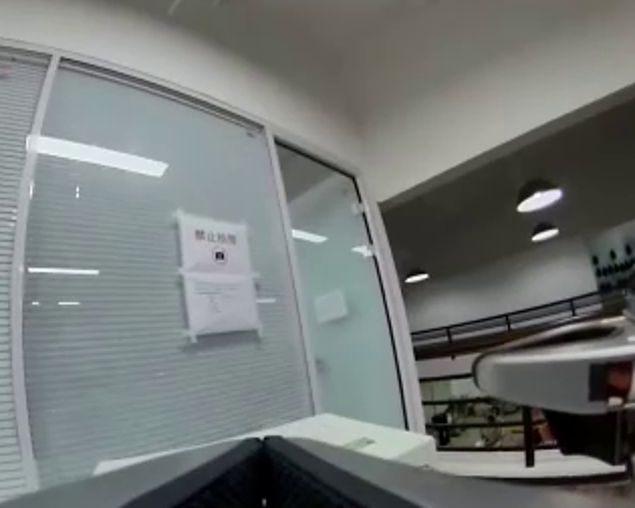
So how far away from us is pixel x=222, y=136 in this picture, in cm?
137.2
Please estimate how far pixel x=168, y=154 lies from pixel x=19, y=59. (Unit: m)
0.723
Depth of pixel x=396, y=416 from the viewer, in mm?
1865
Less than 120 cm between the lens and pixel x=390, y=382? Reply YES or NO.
NO
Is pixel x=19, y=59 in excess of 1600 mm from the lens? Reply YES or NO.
NO
